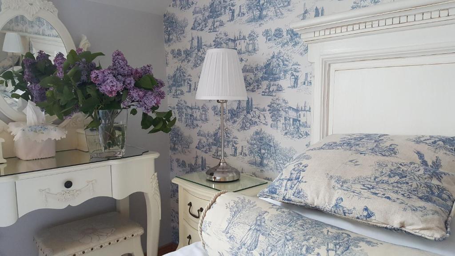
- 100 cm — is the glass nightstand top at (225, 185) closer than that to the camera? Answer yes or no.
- No.
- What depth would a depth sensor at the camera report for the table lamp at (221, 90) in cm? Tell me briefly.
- The depth is 164 cm.
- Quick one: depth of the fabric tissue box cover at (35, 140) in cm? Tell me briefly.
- I'd estimate 168 cm.
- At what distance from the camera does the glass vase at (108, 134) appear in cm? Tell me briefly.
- 167 cm from the camera.
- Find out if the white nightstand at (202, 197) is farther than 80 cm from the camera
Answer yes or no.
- Yes.
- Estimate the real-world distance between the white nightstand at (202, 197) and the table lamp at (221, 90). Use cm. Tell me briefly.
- Around 41 cm, point to point.
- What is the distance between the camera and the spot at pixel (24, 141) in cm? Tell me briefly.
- I'd estimate 167 cm.
